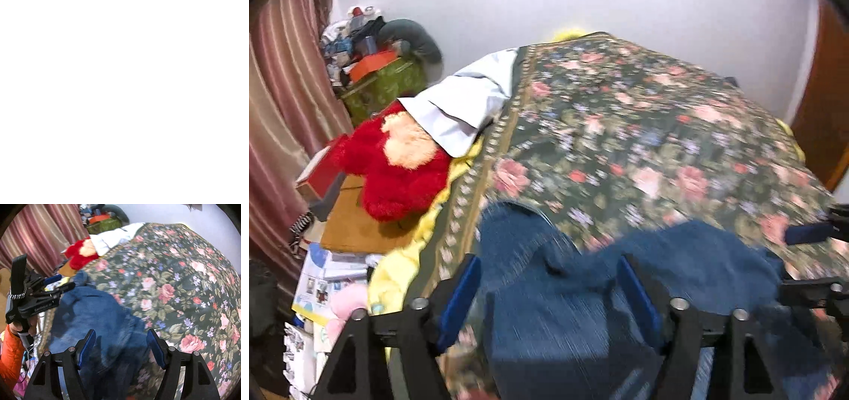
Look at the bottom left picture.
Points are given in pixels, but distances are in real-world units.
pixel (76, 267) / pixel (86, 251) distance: 106 mm.
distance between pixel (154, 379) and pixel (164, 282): 243 mm.
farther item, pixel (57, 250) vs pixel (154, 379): Pixel (57, 250).
